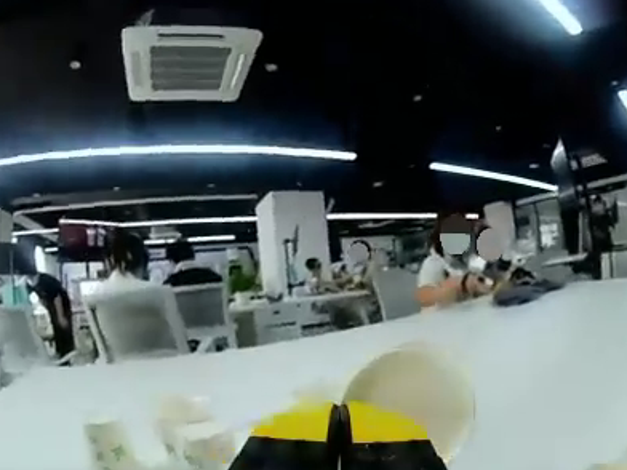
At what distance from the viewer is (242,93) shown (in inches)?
112.90

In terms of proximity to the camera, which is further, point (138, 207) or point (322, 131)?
point (138, 207)

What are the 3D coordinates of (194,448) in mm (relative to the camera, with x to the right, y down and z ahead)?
(-109, 182, 239)

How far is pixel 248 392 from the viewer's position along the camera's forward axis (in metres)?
0.589

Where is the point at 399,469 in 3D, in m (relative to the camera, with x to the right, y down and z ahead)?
(0.020, 0.058, 0.067)

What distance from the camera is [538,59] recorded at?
2271 millimetres

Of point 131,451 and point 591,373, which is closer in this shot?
point 131,451

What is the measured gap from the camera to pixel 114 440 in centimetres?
25.8

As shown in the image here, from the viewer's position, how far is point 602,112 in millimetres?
2863

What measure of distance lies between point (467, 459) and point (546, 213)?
18.237ft

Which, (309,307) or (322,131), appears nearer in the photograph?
(309,307)

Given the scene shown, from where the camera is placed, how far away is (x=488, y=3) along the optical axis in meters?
1.753

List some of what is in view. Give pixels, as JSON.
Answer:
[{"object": "lifted cup", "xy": [411, 395]}]

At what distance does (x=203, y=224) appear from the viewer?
18.096ft

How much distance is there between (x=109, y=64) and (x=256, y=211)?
3.540 m

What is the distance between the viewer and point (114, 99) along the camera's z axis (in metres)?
2.747

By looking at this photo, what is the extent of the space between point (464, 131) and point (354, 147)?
55.75 inches

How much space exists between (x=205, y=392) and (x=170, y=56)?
2115 mm
